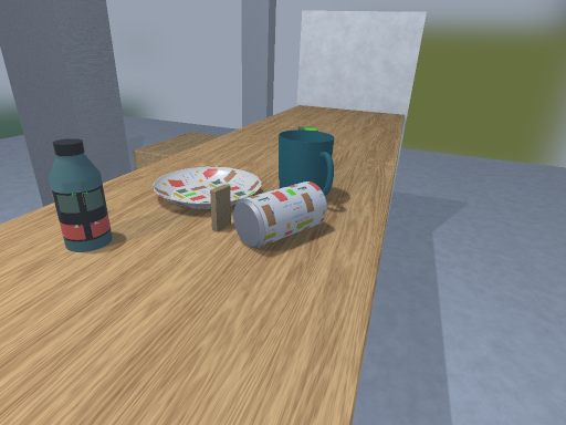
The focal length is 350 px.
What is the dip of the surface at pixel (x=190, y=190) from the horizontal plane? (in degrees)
0°
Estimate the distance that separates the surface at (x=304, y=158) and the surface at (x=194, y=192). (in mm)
209 mm
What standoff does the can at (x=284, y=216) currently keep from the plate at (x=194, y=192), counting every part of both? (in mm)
61 mm
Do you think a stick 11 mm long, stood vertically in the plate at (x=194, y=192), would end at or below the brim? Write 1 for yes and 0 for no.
1
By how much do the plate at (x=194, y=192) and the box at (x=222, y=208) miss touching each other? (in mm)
25 mm
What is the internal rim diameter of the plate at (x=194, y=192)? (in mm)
182 mm
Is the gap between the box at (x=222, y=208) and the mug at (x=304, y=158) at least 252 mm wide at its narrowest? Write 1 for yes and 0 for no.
0
